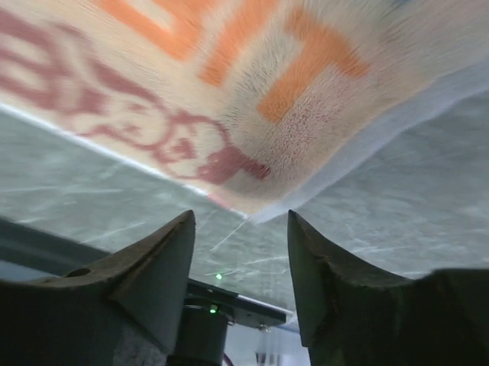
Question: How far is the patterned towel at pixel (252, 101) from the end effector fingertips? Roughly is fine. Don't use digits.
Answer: two inches

